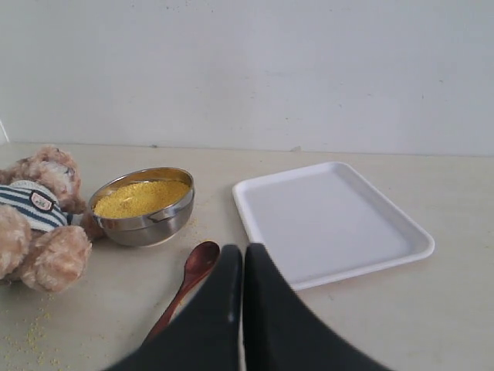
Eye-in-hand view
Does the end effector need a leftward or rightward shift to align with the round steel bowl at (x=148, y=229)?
Left, I think.
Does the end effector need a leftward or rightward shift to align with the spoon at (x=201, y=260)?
Left, I think.
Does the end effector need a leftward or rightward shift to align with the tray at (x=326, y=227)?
Right, I think.
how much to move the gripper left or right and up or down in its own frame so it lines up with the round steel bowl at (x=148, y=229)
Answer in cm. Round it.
Go 11 cm to the left and 16 cm down.
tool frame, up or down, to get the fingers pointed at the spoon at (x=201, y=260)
For pointing at the spoon at (x=201, y=260), the required vertical shift in the gripper's own frame is down.
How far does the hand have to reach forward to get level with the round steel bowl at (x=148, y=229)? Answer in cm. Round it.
Roughly 31 cm.
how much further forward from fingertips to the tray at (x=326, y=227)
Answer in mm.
Close to 333 mm.
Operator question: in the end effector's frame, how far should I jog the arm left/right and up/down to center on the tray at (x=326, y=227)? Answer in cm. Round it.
To center the tray at (x=326, y=227) on the tool axis, the gripper moves 11 cm to the right and 17 cm down.
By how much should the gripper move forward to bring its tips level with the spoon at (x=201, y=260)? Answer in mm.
The spoon at (x=201, y=260): 290 mm.
